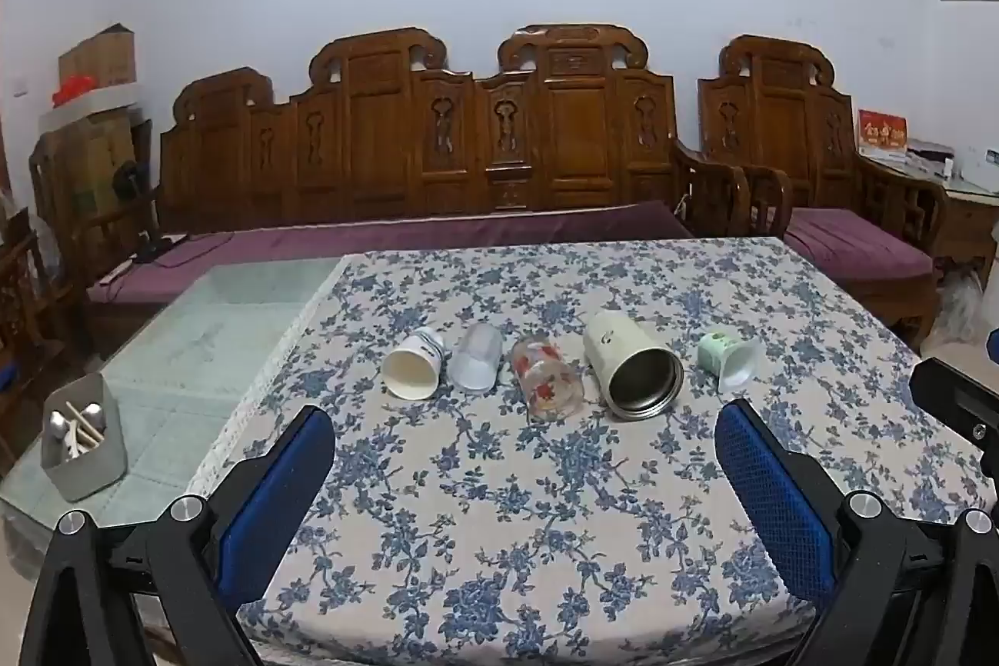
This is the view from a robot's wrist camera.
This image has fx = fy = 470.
> The small green cup at pixel 728,359 sits toward which compass direction, west or east, if this photo was taken with the camera level and looking north?
east
> To swap the small green cup at pixel 728,359 and the white paper cup at pixel 415,363, which way should someone at the camera slide the small green cup at pixel 728,359, right or left?
left
> Project the centers of the cream steel-lined tumbler at pixel 634,372 and the white paper cup at pixel 415,363 onto the image's horizontal axis. Which end of the resulting interval, right or left, comes from the white paper cup at pixel 415,363?
left
